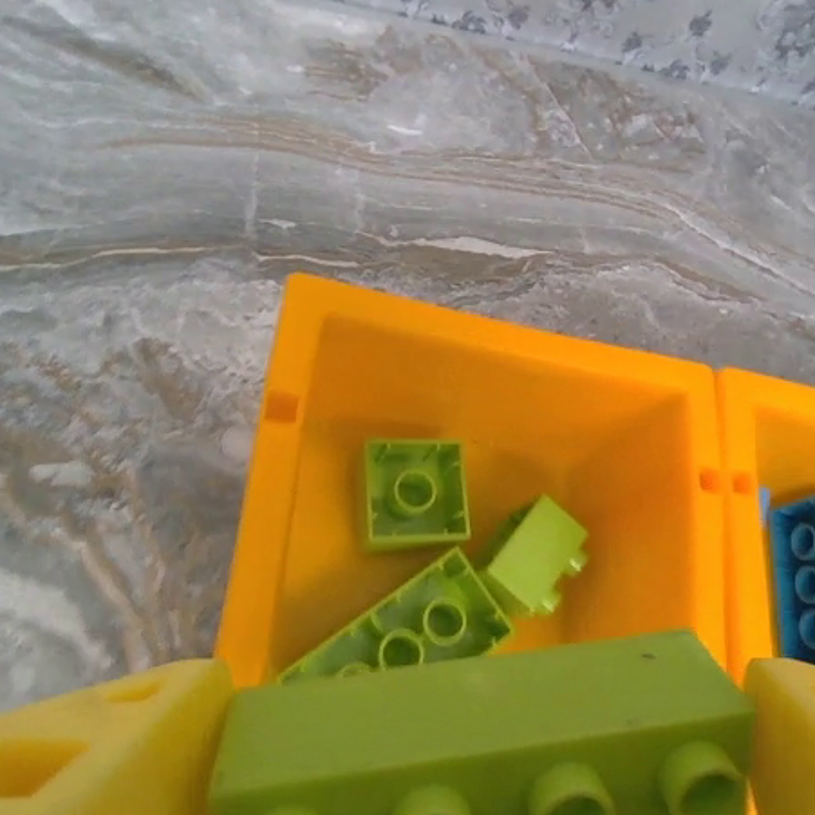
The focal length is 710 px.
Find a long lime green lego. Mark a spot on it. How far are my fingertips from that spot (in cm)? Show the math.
Where the fingertips would meet: at (485, 701), depth ≈ 9.3 cm
Long lime green lego: at (485, 732), depth ≈ 7.9 cm
Forward = object depth − fingertip depth = 7.9 − 9.3 = -1.4 cm
Right of the fingertips ≈ 0.0 cm
Down from the fingertips ≈ -0.2 cm
Distance = √(forward² + right² + down²) = √((-1.4)² + 0.0² + (-0.2)²) = 1.4 cm
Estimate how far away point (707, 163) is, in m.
0.343
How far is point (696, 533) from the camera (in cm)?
18.2
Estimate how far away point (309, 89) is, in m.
0.283
